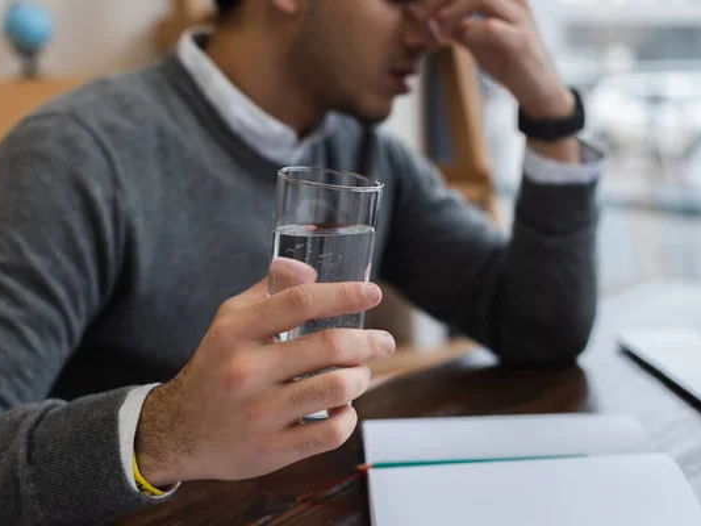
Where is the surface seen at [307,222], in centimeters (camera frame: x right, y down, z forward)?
(-3, -3, 50)

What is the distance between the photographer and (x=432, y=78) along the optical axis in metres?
2.95

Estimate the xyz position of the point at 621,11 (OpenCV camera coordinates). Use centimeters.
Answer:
(100, -93, 267)

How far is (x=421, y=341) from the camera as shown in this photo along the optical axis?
2.26m

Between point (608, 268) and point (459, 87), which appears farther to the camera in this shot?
point (608, 268)

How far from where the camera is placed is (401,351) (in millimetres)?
1979

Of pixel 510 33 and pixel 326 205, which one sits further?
pixel 510 33

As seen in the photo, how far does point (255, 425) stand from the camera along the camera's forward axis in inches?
18.4

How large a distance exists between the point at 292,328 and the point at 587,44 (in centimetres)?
270

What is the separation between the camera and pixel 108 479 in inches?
20.6

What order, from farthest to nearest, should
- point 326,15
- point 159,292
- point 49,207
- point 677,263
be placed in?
point 677,263
point 326,15
point 159,292
point 49,207

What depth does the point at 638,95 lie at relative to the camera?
2.73 meters

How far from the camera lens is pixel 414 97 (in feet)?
9.53

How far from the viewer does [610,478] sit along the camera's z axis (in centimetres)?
59

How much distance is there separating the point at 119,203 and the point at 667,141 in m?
2.39

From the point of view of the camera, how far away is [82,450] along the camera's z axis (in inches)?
20.9

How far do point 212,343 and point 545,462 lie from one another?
12.5 inches

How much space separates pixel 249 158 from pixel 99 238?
28 cm

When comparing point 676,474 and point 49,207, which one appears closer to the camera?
point 676,474

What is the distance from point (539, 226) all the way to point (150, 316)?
55 cm

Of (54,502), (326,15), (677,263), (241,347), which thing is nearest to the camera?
(241,347)

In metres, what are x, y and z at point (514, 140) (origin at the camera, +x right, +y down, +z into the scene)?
(0.68, -0.51, 3.01)

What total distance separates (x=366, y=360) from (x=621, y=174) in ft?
8.57
